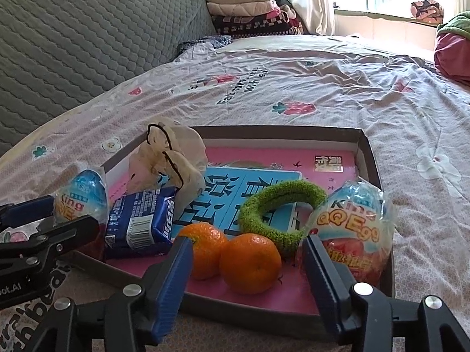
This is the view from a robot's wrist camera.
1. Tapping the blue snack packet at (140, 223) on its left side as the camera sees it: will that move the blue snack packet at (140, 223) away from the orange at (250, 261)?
No
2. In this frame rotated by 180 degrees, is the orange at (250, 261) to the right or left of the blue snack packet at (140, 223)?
Left
